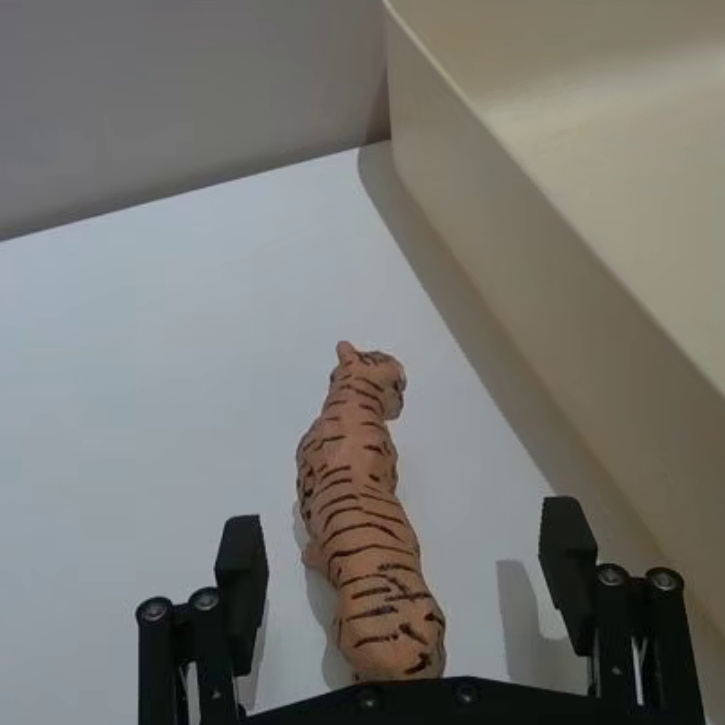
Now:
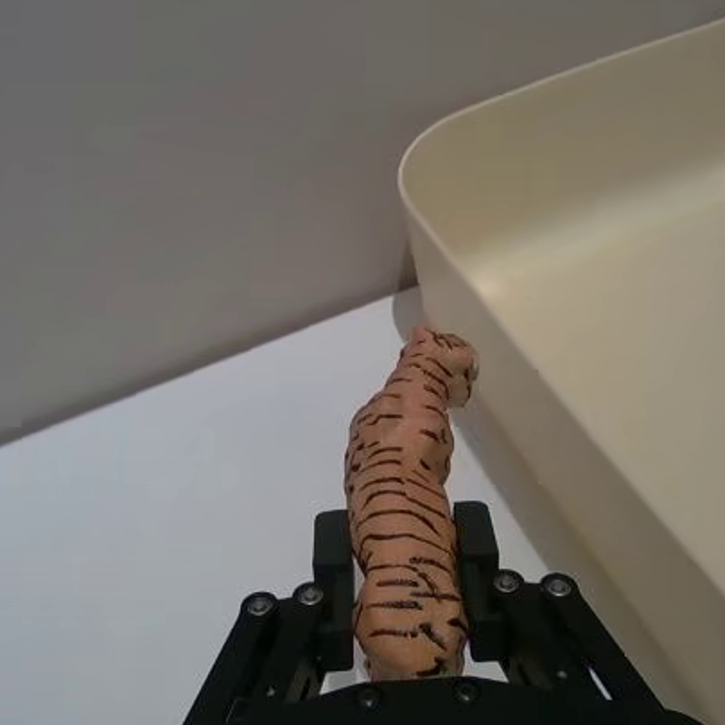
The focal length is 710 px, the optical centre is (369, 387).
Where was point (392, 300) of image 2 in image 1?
[357, 155]
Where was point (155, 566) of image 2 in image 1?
[73, 400]
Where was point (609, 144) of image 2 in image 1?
[606, 1]
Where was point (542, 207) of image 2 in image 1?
[529, 65]
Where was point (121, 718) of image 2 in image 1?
[22, 554]
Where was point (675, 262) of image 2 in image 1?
[662, 139]
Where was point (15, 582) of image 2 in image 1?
out of view
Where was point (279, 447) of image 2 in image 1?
[222, 289]
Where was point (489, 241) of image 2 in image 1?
[468, 95]
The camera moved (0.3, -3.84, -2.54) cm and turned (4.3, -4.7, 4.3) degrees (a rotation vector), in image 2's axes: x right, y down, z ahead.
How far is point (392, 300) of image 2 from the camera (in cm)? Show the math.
Match in image 1: (357, 155)
Lens distortion: small
With the camera's turn undone = (357, 155) rotated by (-4.3, 4.7, -4.3) degrees = (400, 212)
Parallax in y = 212 - 300 = -88 px
Pixels from centre = 212 - 387 = -175 px
Depth = (focal length · move down - pixels from centre · move ahead) / parallax = (710 · (-3.84) - (-175) · (-2.54)) / (-88) = (-2726.4 - 444.5) / (-88) = -3170.9 / (-88) = 36.0 cm
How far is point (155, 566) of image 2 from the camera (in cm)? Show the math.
Match in image 1: (73, 400)
Lens distortion: small
With the camera's turn undone = (73, 400) rotated by (-4.3, 4.7, -4.3) degrees = (142, 472)
Parallax in y = 472 - 566 = -94 px
Pixels from centre = 472 - 387 = 85 px
Depth = (focal length · move down - pixels from centre · move ahead) / parallax = (710 · (-3.84) - 85 · (-2.54)) / (-94) = (-2726.4 - (-215.9)) / (-94) = -2510.5 / (-94) = 26.7 cm
